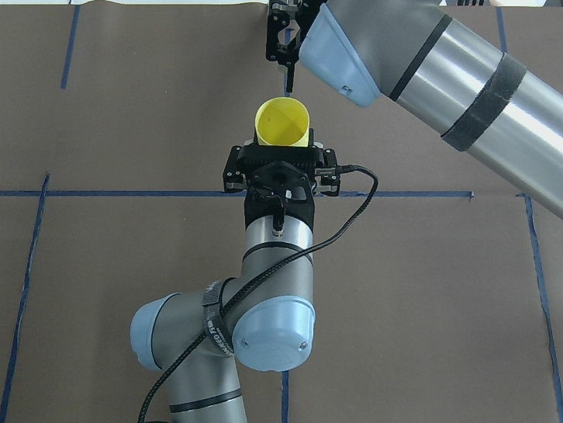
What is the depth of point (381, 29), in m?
0.401
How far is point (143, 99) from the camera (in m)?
0.964
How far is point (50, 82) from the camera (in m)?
0.975
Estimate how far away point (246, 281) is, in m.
0.530
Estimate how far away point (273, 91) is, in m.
0.970
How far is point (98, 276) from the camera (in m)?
0.848
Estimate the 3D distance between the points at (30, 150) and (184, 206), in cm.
29.1
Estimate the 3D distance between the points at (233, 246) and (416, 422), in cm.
38.0
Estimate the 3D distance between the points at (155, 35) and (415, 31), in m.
0.760
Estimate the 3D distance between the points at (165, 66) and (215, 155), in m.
0.209
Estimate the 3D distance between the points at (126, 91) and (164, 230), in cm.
28.6
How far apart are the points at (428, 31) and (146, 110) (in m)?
0.666
